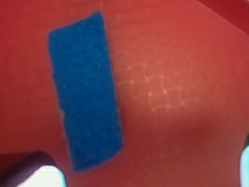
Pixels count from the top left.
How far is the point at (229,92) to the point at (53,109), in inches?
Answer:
3.9 inches.
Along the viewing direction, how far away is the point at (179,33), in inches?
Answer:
5.1 inches.
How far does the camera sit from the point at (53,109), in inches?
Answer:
5.2 inches.
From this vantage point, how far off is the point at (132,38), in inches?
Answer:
5.1 inches.
